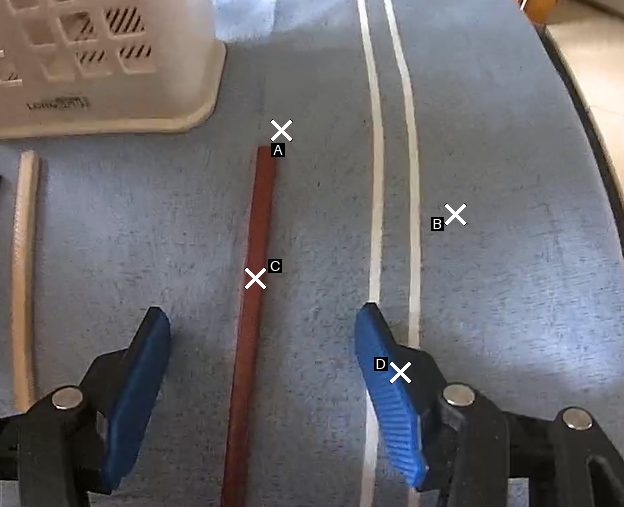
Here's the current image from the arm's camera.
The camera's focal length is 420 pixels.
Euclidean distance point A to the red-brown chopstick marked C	60 mm
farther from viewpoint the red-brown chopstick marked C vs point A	Point A
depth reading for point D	92 mm
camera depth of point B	141 mm
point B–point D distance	69 mm
